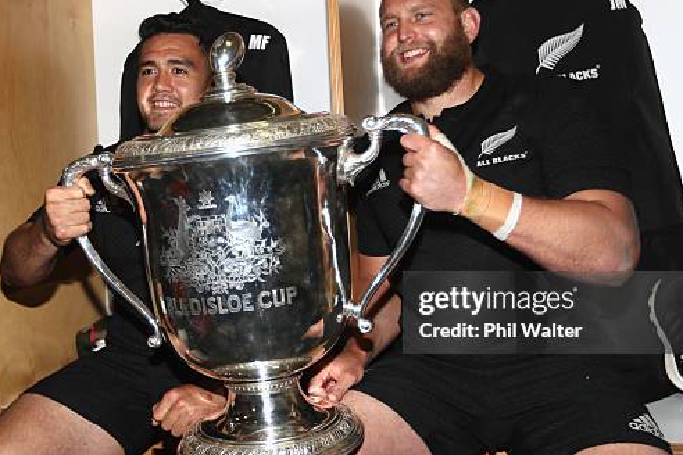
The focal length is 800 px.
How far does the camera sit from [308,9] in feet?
6.39

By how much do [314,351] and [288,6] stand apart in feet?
3.90

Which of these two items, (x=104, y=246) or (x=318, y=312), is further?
(x=104, y=246)

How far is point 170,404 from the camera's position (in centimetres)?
125

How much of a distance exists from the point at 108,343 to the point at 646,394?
40.7 inches

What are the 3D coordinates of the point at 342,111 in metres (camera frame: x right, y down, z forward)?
(0.00, -0.21, 1.44)

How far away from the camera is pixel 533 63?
5.50 feet

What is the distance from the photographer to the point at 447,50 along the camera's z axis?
148cm

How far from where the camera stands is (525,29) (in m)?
1.69

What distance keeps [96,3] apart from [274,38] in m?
0.60

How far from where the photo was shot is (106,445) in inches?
55.6

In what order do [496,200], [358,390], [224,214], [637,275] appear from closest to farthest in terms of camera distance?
[224,214] → [496,200] → [358,390] → [637,275]

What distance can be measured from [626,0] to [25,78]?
1298mm

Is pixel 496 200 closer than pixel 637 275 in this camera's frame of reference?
Yes

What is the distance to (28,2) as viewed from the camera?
1779 millimetres

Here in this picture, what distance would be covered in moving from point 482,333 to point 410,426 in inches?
8.9

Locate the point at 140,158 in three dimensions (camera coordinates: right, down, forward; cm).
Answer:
(-23, -8, 91)

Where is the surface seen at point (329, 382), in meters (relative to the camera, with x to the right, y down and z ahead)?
(-0.02, 0.25, 1.31)

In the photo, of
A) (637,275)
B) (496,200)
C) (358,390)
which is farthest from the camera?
(637,275)

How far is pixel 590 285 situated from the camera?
57.7 inches

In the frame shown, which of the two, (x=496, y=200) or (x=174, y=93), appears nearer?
(x=496, y=200)

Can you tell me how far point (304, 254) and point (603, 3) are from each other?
103 centimetres

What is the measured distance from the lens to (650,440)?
113 centimetres
